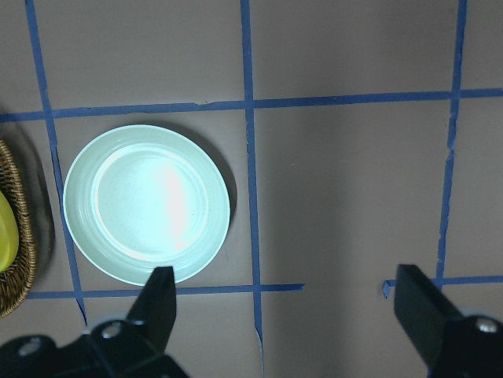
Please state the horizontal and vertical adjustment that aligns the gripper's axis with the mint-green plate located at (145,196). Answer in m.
0.156 m to the left / 0.033 m down

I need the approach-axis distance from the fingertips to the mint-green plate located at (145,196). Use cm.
roughly 28.9 cm

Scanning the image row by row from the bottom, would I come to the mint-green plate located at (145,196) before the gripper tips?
no

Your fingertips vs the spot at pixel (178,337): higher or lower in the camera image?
higher

